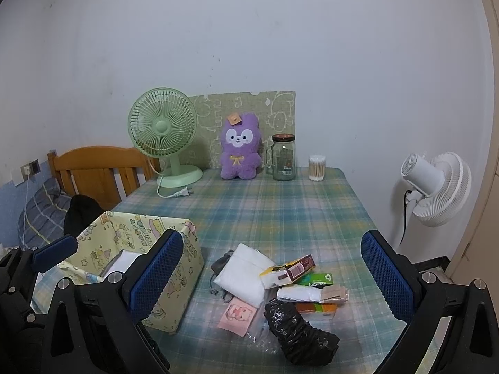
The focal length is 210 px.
(1) If the image is turned a quarter turn counterclockwise, does the purple plush rabbit end up higher or lower than the pale green desk fan?
Solution: higher
(2) Counting sideways only, which of the pale green desk fan or the purple plush rabbit sits farther from the right side of the frame?
Solution: the pale green desk fan
